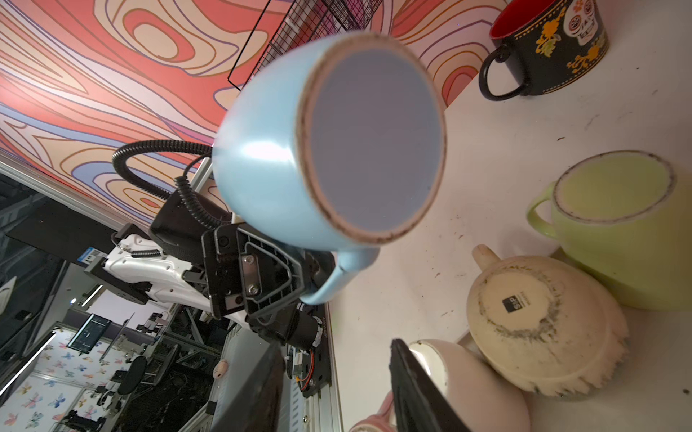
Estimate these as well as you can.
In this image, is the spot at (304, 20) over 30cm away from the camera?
yep
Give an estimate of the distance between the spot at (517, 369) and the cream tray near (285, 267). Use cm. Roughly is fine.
can't see any cream tray
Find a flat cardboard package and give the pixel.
no flat cardboard package visible
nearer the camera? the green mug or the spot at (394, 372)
spot at (394, 372)
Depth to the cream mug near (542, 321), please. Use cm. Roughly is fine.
17
